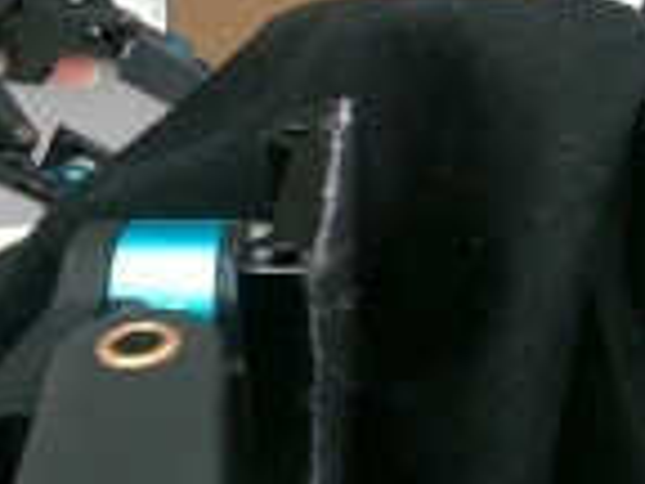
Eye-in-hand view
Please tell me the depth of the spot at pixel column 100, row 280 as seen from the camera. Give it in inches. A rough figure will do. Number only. 3
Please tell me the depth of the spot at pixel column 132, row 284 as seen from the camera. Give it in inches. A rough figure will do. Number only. 3
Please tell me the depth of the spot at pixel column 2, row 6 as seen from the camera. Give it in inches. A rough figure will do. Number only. 14
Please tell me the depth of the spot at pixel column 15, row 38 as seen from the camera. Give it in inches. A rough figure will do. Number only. 15
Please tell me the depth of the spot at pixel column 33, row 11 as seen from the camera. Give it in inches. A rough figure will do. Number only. 15
